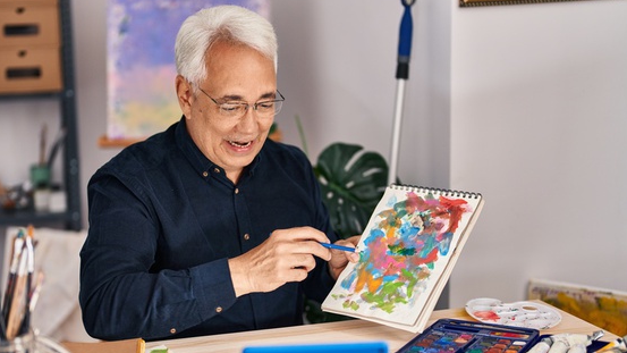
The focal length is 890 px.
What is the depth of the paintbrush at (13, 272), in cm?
144.6
